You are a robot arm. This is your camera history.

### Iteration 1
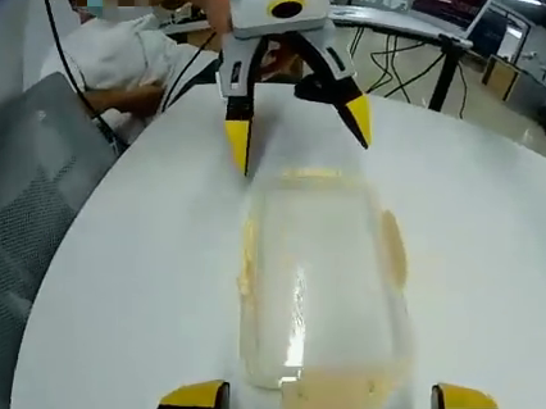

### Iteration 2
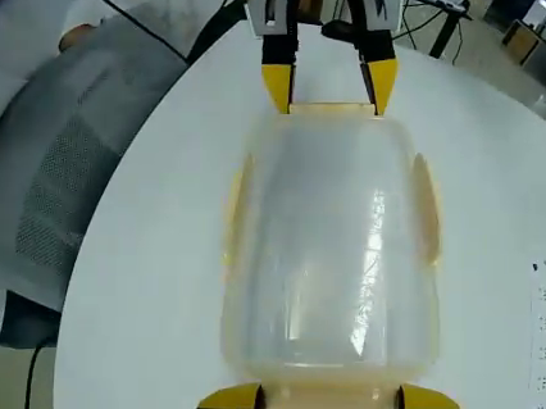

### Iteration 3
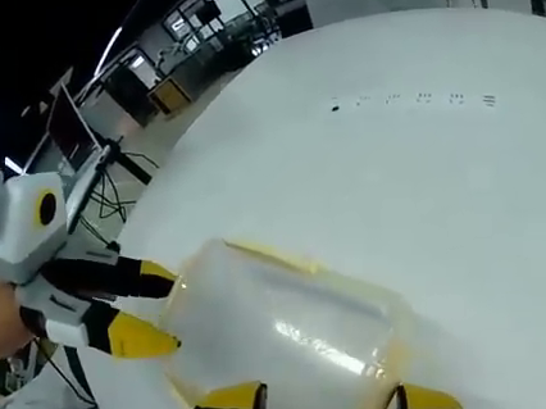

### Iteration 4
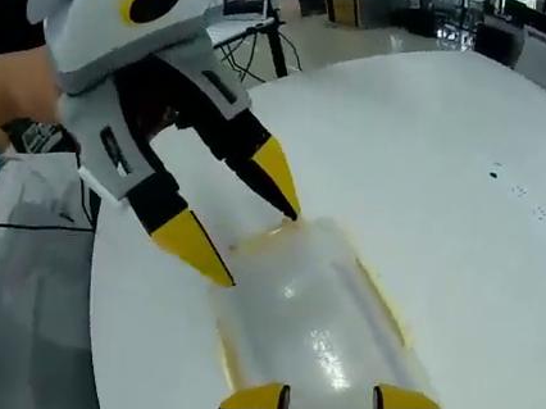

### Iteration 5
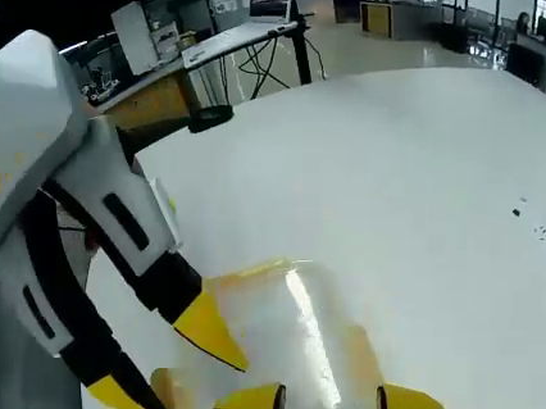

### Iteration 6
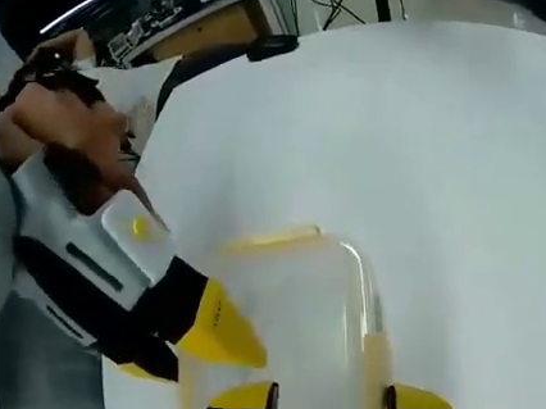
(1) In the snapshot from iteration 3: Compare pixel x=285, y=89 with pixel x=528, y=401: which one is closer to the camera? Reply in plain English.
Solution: Measured from the camera, the closer of pixel x=285, y=89 and pixel x=528, y=401 is pixel x=528, y=401.
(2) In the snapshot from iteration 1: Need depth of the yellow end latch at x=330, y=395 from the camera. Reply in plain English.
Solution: Seen from the camera, the yellow end latch at x=330, y=395 lies at a depth of 126 millimeters.
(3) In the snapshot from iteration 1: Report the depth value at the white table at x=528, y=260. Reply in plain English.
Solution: In camera coordinates, the white table at x=528, y=260 has a depth of 185 millimeters.
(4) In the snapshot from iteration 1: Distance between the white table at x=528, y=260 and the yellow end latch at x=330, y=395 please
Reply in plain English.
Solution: The actual distance between the white table at x=528, y=260 and the yellow end latch at x=330, y=395 is close to 252 millimeters.
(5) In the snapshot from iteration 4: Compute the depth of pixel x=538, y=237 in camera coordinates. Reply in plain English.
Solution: Seen from the camera, pixel x=538, y=237 lies at a depth of 201 millimeters.
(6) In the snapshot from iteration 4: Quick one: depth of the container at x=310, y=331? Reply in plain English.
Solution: From the look of it, the container at x=310, y=331 is 216 millimeters from the camera.
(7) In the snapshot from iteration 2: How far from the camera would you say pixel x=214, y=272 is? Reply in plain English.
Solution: In camera coordinates, pixel x=214, y=272 has a depth of 248 millimeters.
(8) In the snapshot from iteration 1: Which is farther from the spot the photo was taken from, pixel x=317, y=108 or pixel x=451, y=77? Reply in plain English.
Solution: Given pixel x=317, y=108 and pixel x=451, y=77, the farther one from the lens is pixel x=451, y=77.
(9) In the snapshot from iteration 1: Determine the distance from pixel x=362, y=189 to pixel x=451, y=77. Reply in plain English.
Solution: The 3D distance between pixel x=362, y=189 and pixel x=451, y=77 comes to 552 millimeters.
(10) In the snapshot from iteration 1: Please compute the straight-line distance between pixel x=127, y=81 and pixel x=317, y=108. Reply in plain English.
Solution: The vector from pixel x=127, y=81 to pixel x=317, y=108 has a length of 622 millimeters.
